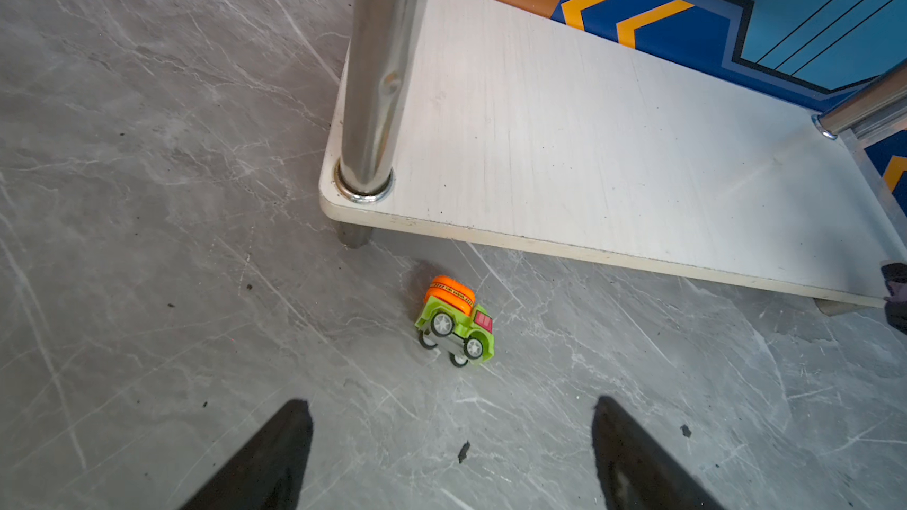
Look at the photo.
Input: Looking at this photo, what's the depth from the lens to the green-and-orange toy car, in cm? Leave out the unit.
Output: 20.5
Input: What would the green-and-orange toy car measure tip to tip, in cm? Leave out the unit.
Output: 4.7
